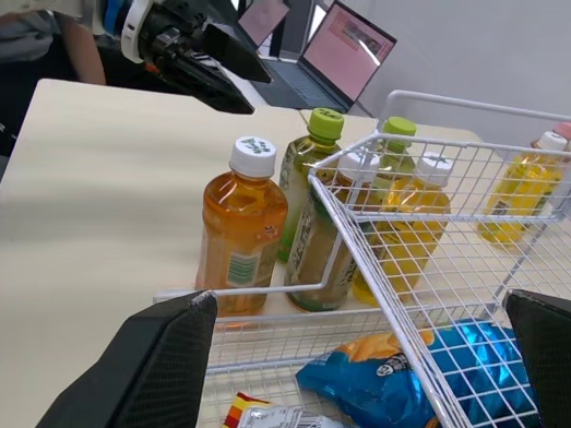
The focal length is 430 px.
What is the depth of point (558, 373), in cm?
8.1
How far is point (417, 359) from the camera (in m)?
0.145
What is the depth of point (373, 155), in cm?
25.9
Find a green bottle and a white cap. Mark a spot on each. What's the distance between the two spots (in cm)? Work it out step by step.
Green bottle: pixel (309, 150), depth ≈ 35.9 cm
White cap: pixel (253, 157), depth ≈ 27.4 cm
Gap in the image plane ≈ 4.2 cm
Depth gap = 35.9 - 27.4 = 8.5 cm
Total distance = √(gap in the image plane² + depth gap²) = √(4.2² + 8.5²) = 9.5 cm
